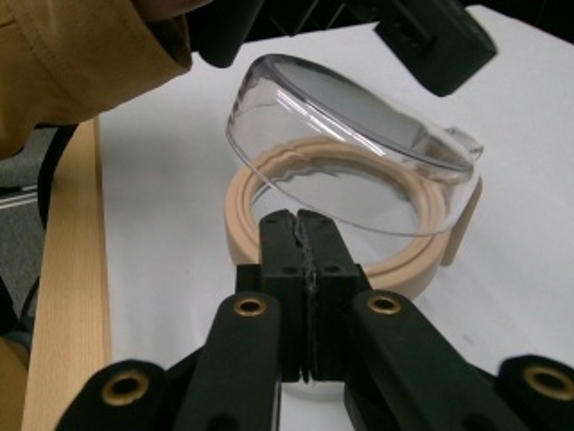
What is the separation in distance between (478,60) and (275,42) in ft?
1.171

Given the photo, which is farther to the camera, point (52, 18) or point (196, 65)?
point (196, 65)

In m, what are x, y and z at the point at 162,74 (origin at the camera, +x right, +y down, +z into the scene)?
(-0.072, -0.081, 0.219)

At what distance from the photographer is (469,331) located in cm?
20.5

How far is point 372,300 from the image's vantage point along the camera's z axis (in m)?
0.072

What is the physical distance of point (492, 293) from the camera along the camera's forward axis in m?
0.221

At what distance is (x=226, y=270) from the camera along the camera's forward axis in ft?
0.751

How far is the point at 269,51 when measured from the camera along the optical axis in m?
0.435

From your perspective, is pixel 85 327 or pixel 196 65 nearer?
pixel 85 327

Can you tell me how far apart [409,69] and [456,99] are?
24.5 centimetres

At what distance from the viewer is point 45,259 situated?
249 millimetres

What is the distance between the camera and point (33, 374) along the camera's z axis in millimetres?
197

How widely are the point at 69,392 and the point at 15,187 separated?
3.992 ft

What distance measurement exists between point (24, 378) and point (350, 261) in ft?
0.748

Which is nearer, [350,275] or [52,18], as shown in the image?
[350,275]

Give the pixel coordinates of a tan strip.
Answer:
(463, 219)

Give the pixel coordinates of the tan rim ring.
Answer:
(330, 193)

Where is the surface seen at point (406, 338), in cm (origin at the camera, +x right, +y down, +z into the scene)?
(1.8, 1.9, 6.2)

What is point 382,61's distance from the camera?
0.418 metres
